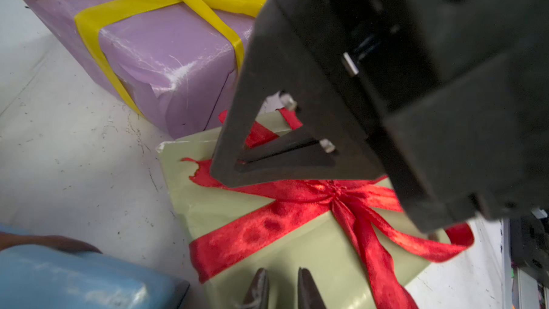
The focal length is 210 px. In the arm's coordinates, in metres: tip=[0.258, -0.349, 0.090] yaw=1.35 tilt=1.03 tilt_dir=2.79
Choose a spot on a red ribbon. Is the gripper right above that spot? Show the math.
Red ribbon: at (304, 199)
Going straight down, the gripper lands at: (284, 280)
Gap right in the image ≈ 0.010 m
Gap up in the image ≈ 0.038 m
Image right, in the arm's axes = (cos(yaw), sin(yaw)) = (cos(1.35), sin(1.35)) = (0.219, 0.976)
Image up, in the arm's axes = (-sin(yaw), cos(yaw)) = (-0.976, 0.219)
Move = gap right · image right + gap up · image up = 0.010 · (0.219, 0.976) + 0.038 · (-0.976, 0.219) = (-0.035, 0.018) m
Target = tip + move = (0.258, -0.349) + (-0.035, 0.018) = (0.223, -0.331) m
Length of the move = √((-0.035)² + 0.018²) = 0.039 m
Lined up (within 0.02 m)? 0.039 ≥ 0.02, so no
